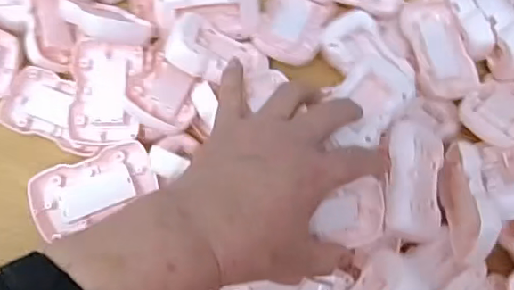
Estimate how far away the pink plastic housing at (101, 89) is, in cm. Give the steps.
Endpoints: (106, 43), (95, 150)
Actual span ≈ 8.5 cm
Span in the image = sqrt((106 - 95)^2 + (150 - 43)^2) = 108 px
Focal length ≈ 550 px
Distance from the camera = focal length * actual span / span in the image = 550 * 8.5 / 108 = 43.3 cm
